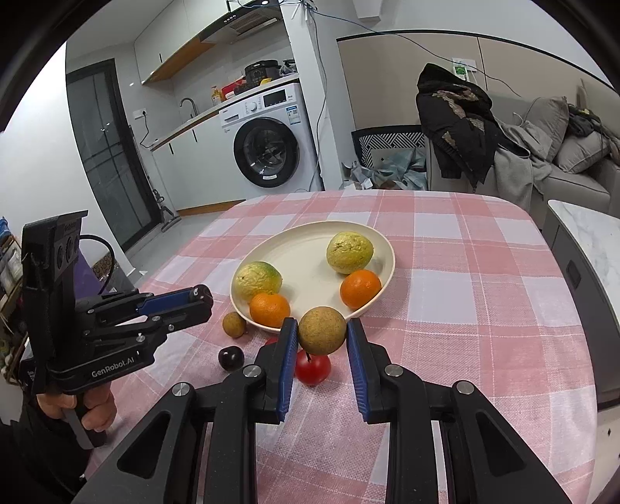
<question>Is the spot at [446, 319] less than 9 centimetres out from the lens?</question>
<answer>no</answer>
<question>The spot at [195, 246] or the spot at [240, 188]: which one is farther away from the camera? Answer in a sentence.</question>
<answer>It's the spot at [240, 188].</answer>
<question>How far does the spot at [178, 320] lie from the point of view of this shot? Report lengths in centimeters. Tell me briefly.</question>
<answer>Depth: 15.8 centimetres.</answer>
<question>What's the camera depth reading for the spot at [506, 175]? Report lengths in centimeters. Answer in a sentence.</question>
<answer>The spot at [506, 175] sits about 75.2 centimetres away.</answer>
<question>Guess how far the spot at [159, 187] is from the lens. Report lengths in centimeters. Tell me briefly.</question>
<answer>196.4 centimetres or so.</answer>
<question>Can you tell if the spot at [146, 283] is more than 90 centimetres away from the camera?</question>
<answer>no</answer>
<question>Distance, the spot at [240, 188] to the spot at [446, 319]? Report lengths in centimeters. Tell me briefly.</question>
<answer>~181.8 centimetres</answer>
